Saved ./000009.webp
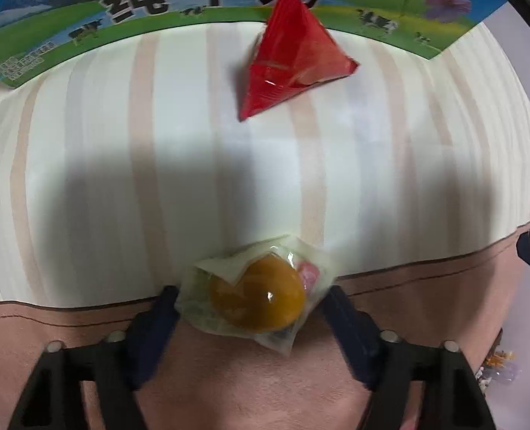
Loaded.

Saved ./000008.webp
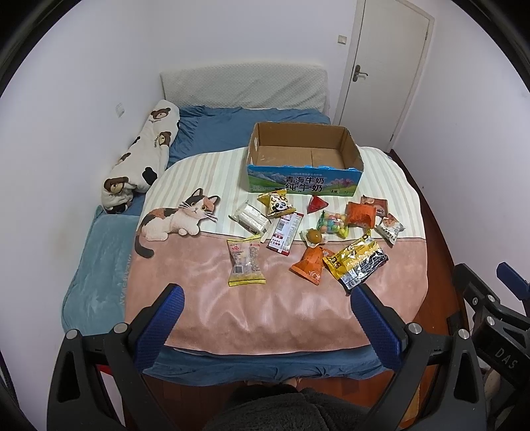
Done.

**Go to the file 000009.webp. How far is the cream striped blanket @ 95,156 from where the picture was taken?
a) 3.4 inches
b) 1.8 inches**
a

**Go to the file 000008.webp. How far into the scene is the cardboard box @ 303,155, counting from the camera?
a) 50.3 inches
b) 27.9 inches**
b

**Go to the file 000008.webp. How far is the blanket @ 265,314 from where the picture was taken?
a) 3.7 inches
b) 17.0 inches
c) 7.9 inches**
b

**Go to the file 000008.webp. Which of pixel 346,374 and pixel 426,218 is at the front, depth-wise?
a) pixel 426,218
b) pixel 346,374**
b

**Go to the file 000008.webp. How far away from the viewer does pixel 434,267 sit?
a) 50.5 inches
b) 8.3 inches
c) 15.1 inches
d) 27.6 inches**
a

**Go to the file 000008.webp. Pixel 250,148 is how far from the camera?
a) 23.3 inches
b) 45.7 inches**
a

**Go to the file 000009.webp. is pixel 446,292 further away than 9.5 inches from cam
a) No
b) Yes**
a

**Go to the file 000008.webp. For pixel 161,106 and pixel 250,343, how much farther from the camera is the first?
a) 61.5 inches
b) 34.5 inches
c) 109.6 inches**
b

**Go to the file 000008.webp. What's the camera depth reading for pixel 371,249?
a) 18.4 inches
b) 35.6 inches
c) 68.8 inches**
a

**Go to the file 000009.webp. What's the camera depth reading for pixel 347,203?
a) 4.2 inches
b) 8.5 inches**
a

